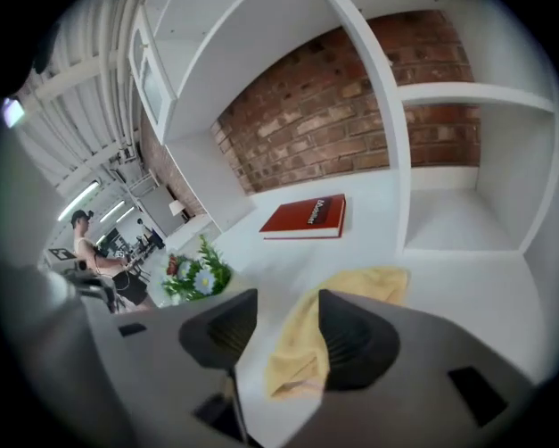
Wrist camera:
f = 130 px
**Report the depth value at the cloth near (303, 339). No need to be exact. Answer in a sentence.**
The z-distance from the camera to the cloth near (303, 339) is 17 centimetres.

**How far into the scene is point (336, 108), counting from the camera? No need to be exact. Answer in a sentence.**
The camera depth at point (336, 108) is 33 centimetres.

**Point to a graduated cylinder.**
This image doesn't seem to have a graduated cylinder in it.

